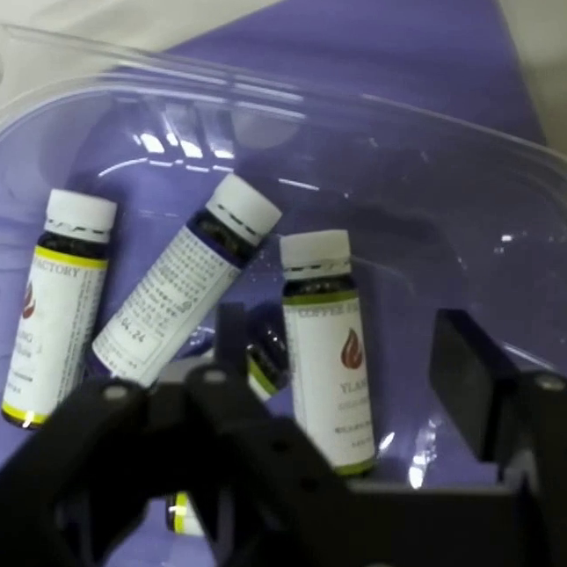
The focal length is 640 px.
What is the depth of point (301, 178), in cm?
21.5
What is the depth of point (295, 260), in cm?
20.0
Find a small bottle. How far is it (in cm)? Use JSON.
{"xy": [71, 260], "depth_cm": 21.1}
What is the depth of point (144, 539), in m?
0.232
